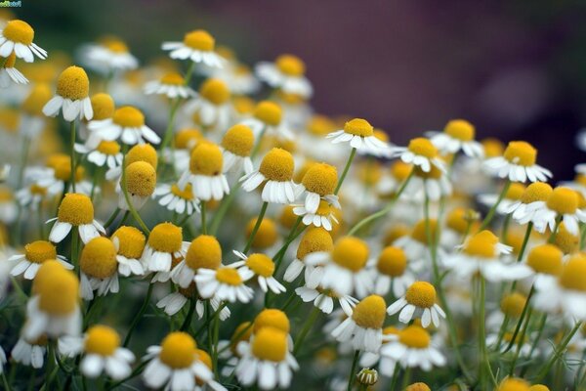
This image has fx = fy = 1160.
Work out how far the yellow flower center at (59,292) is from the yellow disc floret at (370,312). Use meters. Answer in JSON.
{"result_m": 0.08}
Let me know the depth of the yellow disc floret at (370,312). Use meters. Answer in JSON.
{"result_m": 0.28}
